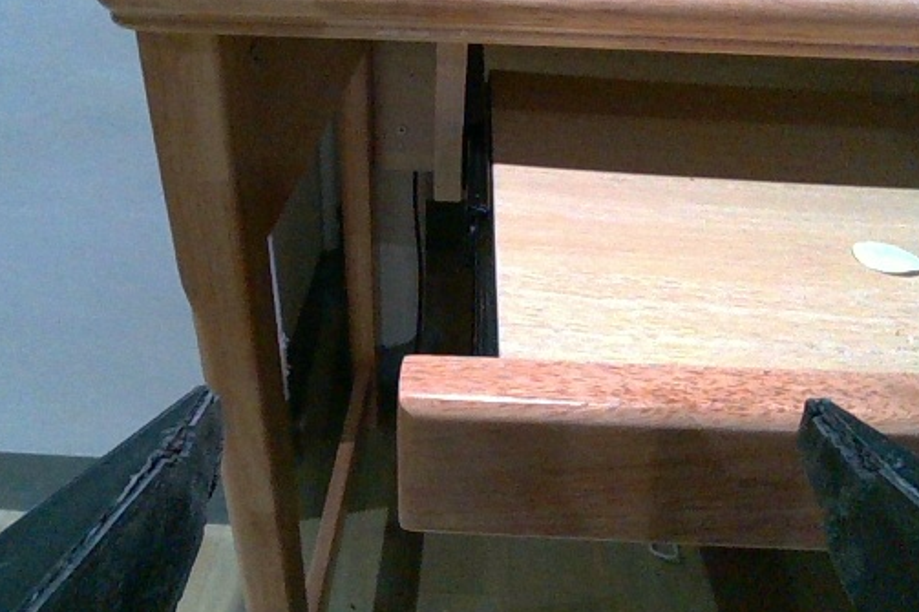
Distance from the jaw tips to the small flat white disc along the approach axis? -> Around 164 millimetres.
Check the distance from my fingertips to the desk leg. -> Around 330 millimetres.
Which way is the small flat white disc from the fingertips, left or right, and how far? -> 160 millimetres to the right.
